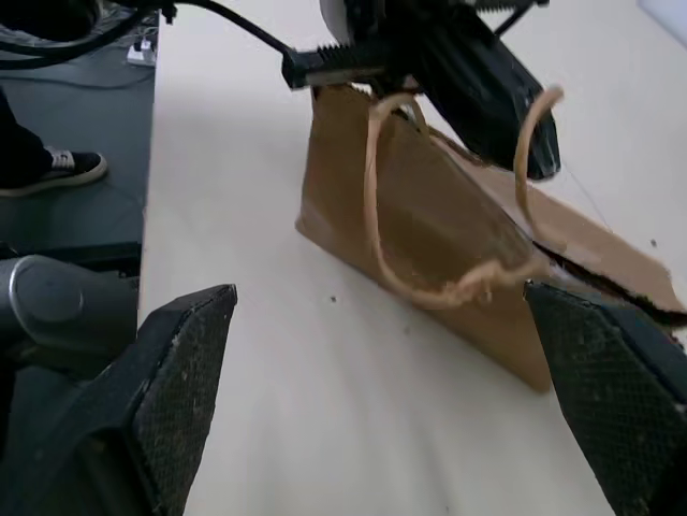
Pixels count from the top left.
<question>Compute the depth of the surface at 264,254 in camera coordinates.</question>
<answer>11.0 inches</answer>
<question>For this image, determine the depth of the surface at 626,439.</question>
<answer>2.6 inches</answer>
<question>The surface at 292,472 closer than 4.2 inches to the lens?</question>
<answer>no</answer>
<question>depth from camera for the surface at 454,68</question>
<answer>5.9 inches</answer>
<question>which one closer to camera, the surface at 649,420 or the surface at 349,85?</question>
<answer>the surface at 649,420</answer>
